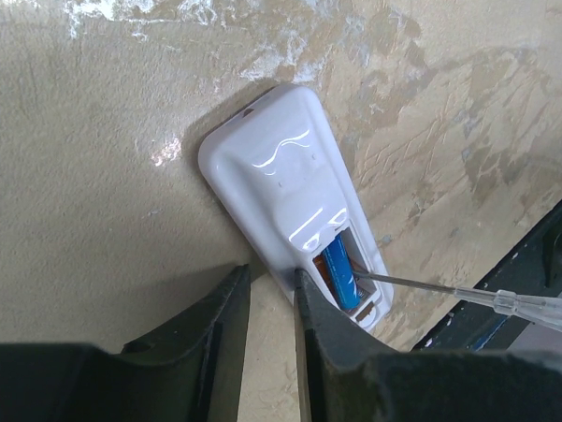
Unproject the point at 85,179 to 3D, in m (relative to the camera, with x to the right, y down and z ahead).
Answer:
(-0.059, -0.010, 0.110)

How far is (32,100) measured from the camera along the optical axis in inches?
3.85

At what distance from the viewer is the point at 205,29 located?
0.116 meters

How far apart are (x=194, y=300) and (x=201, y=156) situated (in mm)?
59

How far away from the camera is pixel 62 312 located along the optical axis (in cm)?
11.9

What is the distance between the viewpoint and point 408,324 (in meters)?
0.244

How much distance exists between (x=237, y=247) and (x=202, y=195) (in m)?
0.028

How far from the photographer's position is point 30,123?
99mm

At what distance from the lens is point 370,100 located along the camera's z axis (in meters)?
0.162

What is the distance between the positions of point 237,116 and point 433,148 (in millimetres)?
122

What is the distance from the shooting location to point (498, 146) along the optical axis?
0.236 metres

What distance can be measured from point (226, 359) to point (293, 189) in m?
0.060

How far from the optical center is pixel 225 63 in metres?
0.122

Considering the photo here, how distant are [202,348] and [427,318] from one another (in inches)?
8.91

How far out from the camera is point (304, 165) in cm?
12.9

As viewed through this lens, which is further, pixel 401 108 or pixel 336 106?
pixel 401 108

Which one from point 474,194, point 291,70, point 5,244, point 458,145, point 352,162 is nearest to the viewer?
point 5,244

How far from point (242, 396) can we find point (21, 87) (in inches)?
6.11

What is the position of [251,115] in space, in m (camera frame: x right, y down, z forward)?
(-0.010, -0.031, 0.120)

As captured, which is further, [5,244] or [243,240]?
[243,240]

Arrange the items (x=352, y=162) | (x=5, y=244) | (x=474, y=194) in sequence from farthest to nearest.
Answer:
(x=474, y=194)
(x=352, y=162)
(x=5, y=244)

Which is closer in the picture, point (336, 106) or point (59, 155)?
point (59, 155)

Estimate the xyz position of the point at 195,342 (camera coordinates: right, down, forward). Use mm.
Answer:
(-17, 27, 74)
